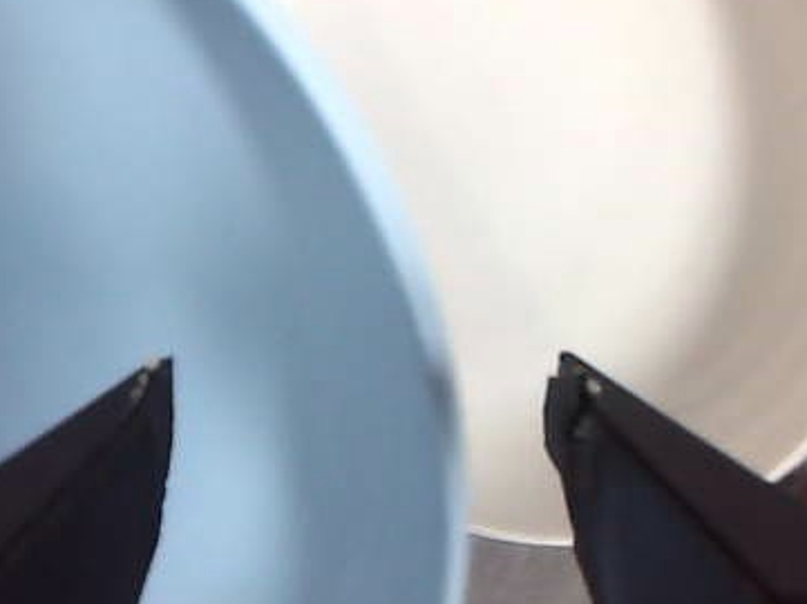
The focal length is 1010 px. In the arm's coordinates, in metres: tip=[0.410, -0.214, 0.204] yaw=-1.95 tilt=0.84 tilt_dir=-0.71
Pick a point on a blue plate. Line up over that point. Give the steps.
Blue plate: pixel (12, 162)
Spot straight below the gripper: (226, 475)
Error right in the image: about -0.049 m
Error up in the image: about 0.060 m
Image right, in the arm's axes = (cos(yaw), sin(yaw)) = (cos(-1.95), sin(-1.95)) = (-0.370, -0.929)
Image up, in the arm's axes = (-sin(yaw), cos(yaw)) = (0.929, -0.370)
Move = error right * image right + error up * image up = -0.049 * (-0.370, -0.929) + 0.060 * (0.929, -0.370) = (0.074, 0.023) m
New position = tip + move = (0.410, -0.214) + (0.074, 0.023) = (0.484, -0.191) m
Distance to move = sqrt(0.074^2 + 0.023^2) = 0.077 m
Lined up already (within 0.02 m)? 0.077 >= 0.02, so no
